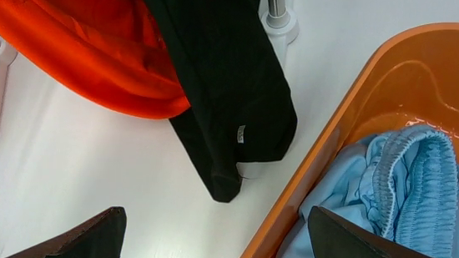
(1) Would the gripper still be short of the orange basket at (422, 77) after advancing 10 cm in the direction it points? (Y/N)
Solution: Y
(2) On which side, left or right, of the fingers is the orange basket?
Solution: right
